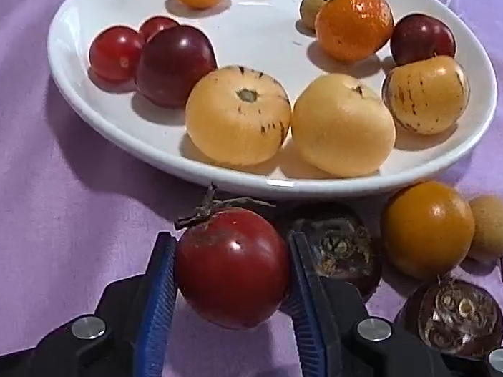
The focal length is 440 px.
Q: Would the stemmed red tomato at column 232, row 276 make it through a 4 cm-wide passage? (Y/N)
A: Y
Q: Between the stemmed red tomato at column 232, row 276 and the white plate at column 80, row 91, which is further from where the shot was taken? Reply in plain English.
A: The white plate, I'd say.
